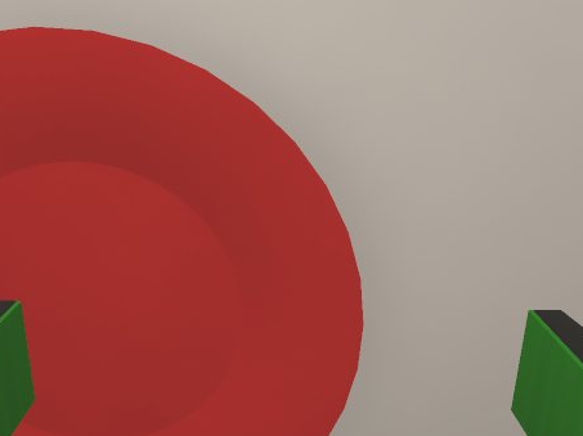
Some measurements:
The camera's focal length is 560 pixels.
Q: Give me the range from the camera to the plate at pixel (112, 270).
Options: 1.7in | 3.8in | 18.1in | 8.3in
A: 8.3in
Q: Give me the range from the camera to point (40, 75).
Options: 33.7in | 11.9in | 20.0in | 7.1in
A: 7.1in
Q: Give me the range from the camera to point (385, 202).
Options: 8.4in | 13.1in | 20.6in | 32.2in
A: 8.4in
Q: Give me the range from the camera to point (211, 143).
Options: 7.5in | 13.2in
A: 7.5in
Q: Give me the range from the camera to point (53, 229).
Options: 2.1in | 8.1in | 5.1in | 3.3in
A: 8.1in
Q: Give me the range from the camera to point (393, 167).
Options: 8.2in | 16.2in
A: 8.2in
